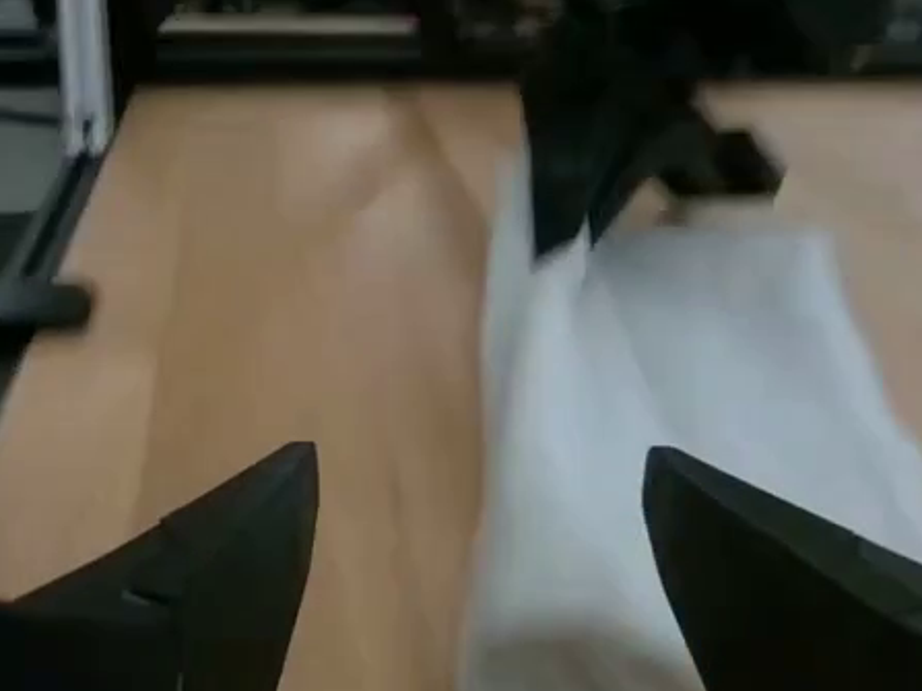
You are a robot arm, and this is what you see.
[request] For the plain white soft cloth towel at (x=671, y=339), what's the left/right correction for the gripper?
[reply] right 7.9 cm
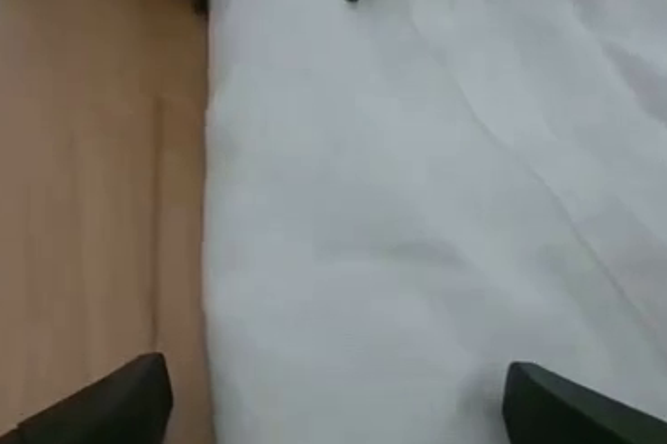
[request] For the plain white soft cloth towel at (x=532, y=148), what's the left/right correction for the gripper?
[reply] right 5.4 cm
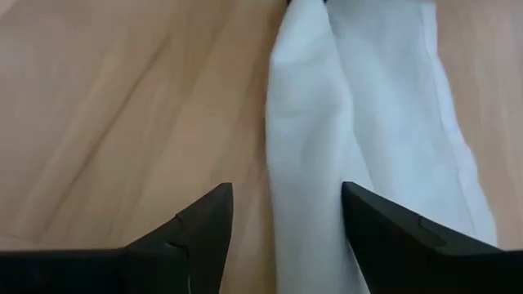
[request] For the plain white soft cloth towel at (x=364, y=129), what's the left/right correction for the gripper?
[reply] right 4.8 cm
